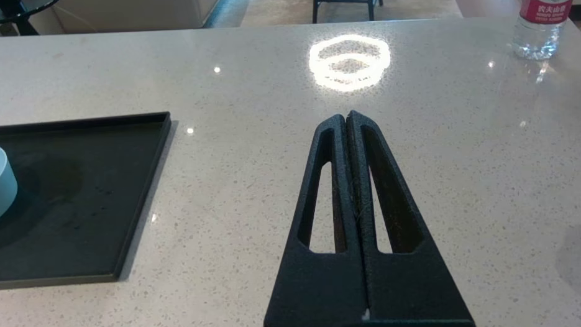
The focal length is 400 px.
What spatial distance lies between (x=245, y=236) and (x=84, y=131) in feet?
0.981

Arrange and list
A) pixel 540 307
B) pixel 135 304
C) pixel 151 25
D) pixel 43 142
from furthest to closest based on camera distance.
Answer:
pixel 151 25
pixel 43 142
pixel 135 304
pixel 540 307

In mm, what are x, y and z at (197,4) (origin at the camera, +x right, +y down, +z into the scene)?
(-485, -825, 2064)

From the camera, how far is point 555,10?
51.6 cm

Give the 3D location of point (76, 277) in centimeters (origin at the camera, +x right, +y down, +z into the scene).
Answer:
(-19.6, 10.4, 38.1)

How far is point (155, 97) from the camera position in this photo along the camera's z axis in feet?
1.971

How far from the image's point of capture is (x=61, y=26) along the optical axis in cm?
225.9

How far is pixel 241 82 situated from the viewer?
0.605 m

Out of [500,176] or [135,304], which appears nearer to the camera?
[135,304]

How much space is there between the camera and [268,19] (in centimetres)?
238.5

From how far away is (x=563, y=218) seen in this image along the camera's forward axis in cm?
38.0

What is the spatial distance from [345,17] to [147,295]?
224.8 centimetres

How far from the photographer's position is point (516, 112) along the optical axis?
49.5 centimetres

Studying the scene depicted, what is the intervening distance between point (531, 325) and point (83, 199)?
1.514ft

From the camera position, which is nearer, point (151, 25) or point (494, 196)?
point (494, 196)

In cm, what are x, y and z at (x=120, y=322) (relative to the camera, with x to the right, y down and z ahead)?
(-14.6, 13.6, 35.6)

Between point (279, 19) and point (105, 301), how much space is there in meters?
2.247

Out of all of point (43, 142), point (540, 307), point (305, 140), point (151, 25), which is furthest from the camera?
point (151, 25)

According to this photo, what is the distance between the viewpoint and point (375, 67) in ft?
1.961

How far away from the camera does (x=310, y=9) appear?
2439 millimetres

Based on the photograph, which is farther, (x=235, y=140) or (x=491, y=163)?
(x=235, y=140)

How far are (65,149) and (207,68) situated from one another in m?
0.238

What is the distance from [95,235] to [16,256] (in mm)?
75
